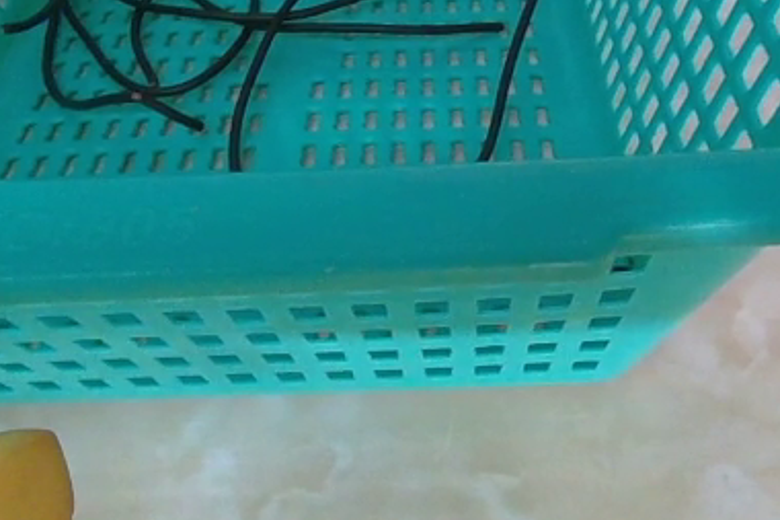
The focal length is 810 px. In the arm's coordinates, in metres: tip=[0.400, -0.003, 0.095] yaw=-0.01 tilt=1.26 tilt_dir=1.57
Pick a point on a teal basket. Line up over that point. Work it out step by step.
Teal basket: at (758, 68)
Where the gripper would land: below the image
Error right in the image ≈ 0.059 m
Error up in the image ≈ 0.090 m
Image right, in the arm's axes = (cos(yaw), sin(yaw)) = (cos(-0.01), sin(-0.01)) = (1.000, -0.010)
Image up, in the arm's axes = (-sin(yaw), cos(yaw)) = (0.010, 1.000)
Move = error right × image right + error up × image up = 0.059 × (1.000, -0.010) + 0.090 × (0.010, 1.000) = (0.060, 0.089) m
Target = tip + move = (0.400, -0.003) + (0.060, 0.089) = (0.460, 0.086) m
Distance to move = √(0.060² + 0.089²) = 0.107 m
Lined up to begin with (within 0.02 m)? 0.107 ≥ 0.02, so no
